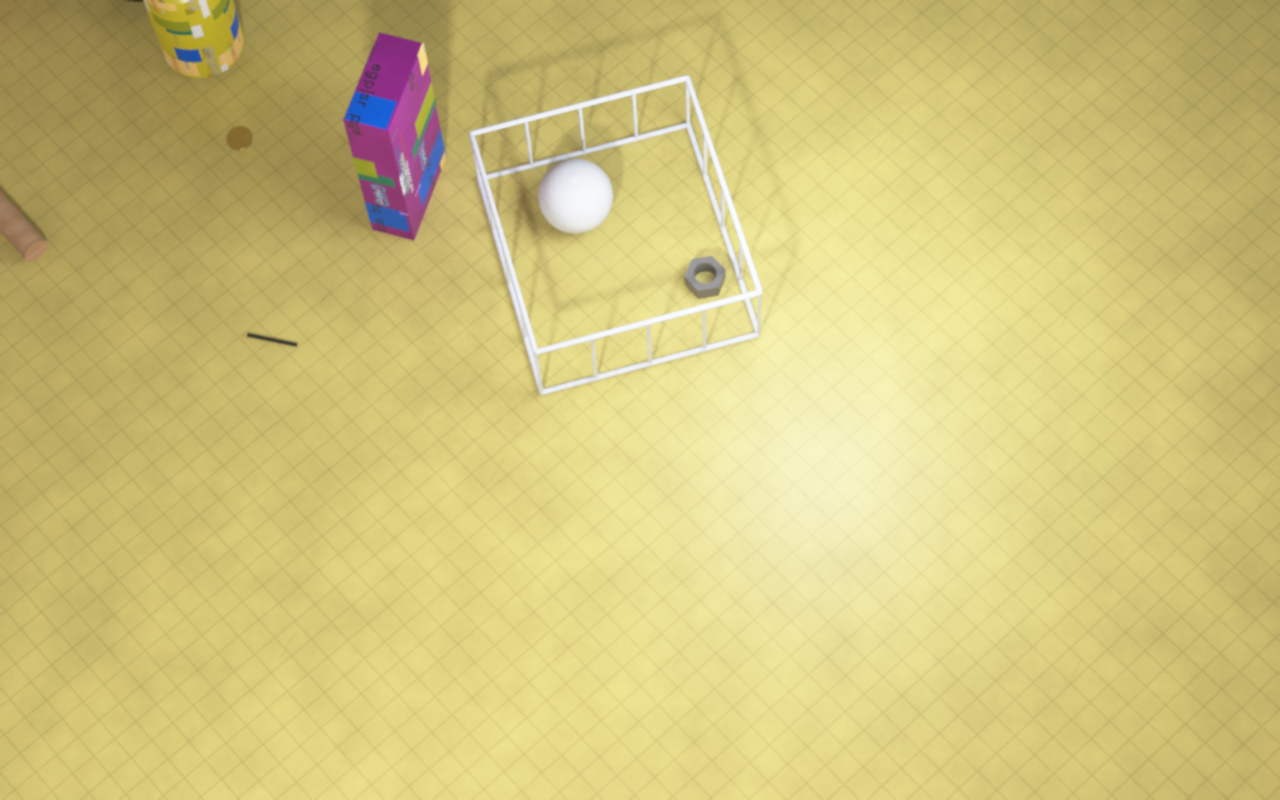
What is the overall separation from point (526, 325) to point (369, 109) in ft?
0.734

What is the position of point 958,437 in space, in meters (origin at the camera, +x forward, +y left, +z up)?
(2.209, -0.275, -0.032)

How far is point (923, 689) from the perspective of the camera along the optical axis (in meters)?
2.116

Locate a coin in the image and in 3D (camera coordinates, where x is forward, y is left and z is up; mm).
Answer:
[239,138], at (2350, 368, 240)

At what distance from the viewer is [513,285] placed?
7.170 ft

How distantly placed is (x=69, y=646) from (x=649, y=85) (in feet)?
2.289

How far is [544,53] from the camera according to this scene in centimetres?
238.1

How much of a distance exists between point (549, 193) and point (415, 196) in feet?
0.393

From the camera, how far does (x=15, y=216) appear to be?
2298mm

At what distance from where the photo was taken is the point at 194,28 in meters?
2.299

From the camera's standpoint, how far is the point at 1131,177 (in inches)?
90.89

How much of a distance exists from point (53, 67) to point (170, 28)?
157 mm

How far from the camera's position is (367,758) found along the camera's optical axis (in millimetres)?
2106

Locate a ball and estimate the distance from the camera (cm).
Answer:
(575, 196), 224.6 cm

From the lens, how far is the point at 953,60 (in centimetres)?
236.5

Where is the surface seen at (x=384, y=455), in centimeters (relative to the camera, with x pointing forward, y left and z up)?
(221.8, 22.2, -4.8)

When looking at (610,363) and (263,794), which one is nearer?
(263,794)

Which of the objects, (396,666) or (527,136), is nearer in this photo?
(396,666)
